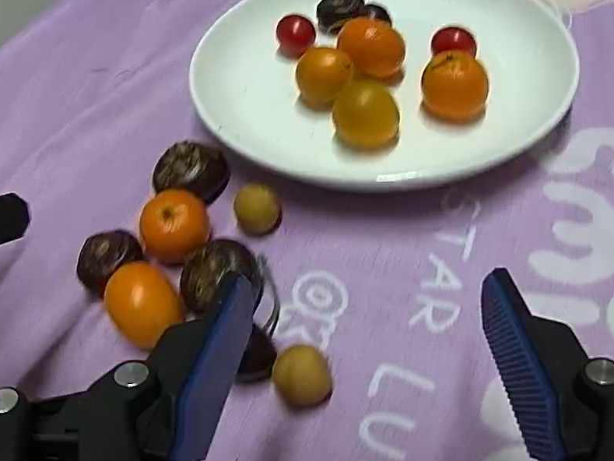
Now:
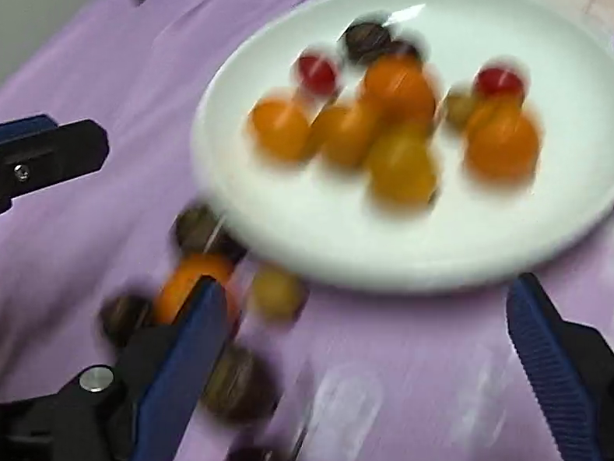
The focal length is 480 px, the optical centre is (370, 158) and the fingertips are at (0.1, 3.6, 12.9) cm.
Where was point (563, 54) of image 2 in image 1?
[512, 20]
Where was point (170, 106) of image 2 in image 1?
[163, 61]
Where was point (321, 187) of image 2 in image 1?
[298, 122]
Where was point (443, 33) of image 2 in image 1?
[407, 5]
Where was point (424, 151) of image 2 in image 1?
[389, 95]
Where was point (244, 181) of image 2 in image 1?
[232, 114]
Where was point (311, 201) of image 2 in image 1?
[289, 133]
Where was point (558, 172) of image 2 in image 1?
[503, 109]
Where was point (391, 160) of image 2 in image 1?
[360, 101]
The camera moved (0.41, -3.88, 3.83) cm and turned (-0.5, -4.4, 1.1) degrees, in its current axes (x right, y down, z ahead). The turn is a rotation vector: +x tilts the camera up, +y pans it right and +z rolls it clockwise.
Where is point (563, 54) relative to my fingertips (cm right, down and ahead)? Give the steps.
Match in image 1: (512, 20)
Lens distortion: large, but it mostly cancels out here
With the camera's turn undone = (512, 20) rotated by (0.5, 4.4, -1.1) degrees = (551, 9)
Shift in y = 9 - 54 = -45 px
Pixels from centre = 9 - 158 = -149 px
Depth = (focal length * move down - pixels from centre * move ahead) / shift = (480 * (-3.88) - (-149) * 3.83) / (-45) = (-1862.4 - (-570.67)) / (-45) = -1291.73 / (-45) = 28.7 cm
Right of the camera ≈ 12.5 cm
Down from the camera ≈ -6.7 cm
From the fingertips = (right, down, depth) - fingertips = (12.5, -6.7, 28.7) - (0.1, 3.6, 12.9) = (12.4, -10.3, 15.8) cm
Is that point where the fingertips would close? no
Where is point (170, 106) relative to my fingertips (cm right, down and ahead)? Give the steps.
Match in image 1: (163, 61)
Lens distortion: too large to triangulate
Depth ≈ 32.6 cm
Right of the camera ≈ -14.5 cm
Down from the camera ≈ -3.8 cm
From the fingertips = (right, down, depth) - fingertips = (-14.5, -3.8, 32.6) - (0.1, 3.6, 12.9) = (-14.6, -7.4, 19.7) cm
Is that point where the fingertips would close? no
